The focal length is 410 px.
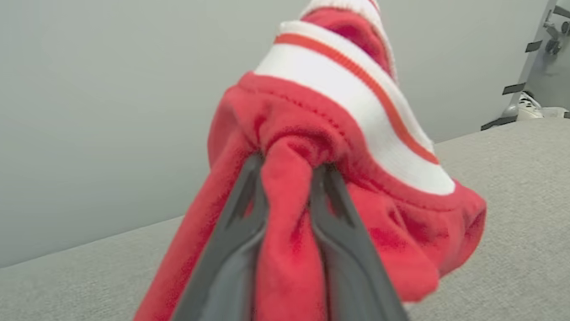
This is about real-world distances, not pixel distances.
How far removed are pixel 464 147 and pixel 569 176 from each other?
4.85 inches

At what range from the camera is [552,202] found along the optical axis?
453 millimetres

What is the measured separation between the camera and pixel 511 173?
501mm

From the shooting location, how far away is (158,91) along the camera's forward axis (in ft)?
1.764

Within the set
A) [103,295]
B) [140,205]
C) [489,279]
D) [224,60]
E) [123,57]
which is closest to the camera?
[103,295]

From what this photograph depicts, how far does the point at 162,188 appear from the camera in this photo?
2.072ft

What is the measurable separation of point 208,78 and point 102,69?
135mm

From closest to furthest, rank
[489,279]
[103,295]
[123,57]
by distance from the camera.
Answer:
[103,295] < [489,279] < [123,57]

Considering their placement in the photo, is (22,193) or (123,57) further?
(22,193)

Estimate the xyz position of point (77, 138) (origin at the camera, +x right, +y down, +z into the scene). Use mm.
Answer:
(-277, -29, 535)

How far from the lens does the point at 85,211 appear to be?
23.82 inches

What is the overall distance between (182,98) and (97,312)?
319 mm

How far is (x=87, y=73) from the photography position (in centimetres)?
49.1

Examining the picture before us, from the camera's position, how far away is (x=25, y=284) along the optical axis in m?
0.328

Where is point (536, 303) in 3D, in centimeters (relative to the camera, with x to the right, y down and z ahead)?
(20.4, 11.6, 34.0)

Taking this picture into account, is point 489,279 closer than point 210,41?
Yes

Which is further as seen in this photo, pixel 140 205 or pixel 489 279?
pixel 140 205

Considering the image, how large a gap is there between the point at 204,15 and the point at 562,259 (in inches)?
18.20

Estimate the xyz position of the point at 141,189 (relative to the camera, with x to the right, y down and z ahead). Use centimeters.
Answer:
(-21.8, 4.3, 61.8)

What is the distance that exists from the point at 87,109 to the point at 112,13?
13.3 centimetres

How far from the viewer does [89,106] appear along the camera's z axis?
1.693 ft

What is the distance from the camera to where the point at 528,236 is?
40.6 centimetres

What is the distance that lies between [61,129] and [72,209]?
13.7cm
